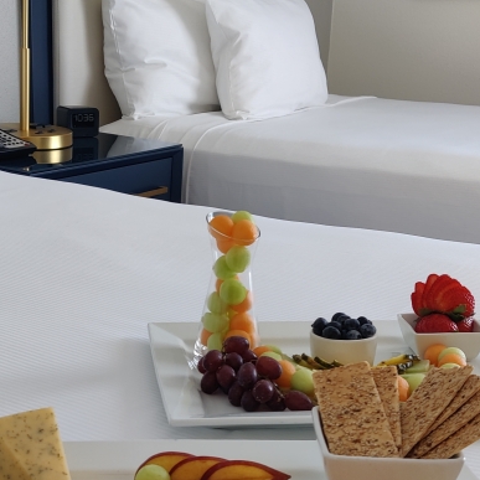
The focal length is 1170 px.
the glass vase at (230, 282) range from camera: 85 centimetres
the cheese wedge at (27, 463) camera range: 63 centimetres
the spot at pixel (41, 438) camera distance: 64 centimetres
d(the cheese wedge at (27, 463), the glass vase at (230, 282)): 27 centimetres
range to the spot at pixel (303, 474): 68 centimetres
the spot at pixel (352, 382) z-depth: 68 centimetres
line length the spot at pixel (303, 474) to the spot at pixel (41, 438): 16 centimetres
